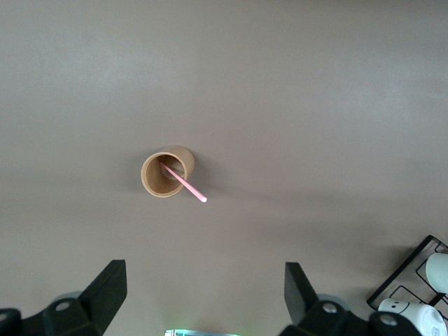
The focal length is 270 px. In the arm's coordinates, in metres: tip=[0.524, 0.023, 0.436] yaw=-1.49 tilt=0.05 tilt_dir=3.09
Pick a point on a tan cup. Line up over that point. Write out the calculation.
Tan cup: pixel (159, 182)
Spot straight below the gripper: (220, 163)
Gap right in the image ≈ -0.120 m
Gap up in the image ≈ -0.027 m
Image right, in the arm's axes = (cos(yaw), sin(yaw)) = (cos(-1.49), sin(-1.49)) = (0.081, -0.997)
Image up, in the arm's axes = (-sin(yaw), cos(yaw)) = (0.997, 0.081)
Move = gap right * image right + gap up * image up = -0.120 * (0.081, -0.997) + (-0.027) * (0.997, 0.081) = (-0.037, 0.117) m
Goal = tip + move = (0.524, 0.023) + (-0.037, 0.117) = (0.487, 0.140) m
Length of the move = sqrt((-0.037)^2 + 0.117^2) = 0.123 m
Already lined up (within 0.02 m)? 0.123 >= 0.02, so no
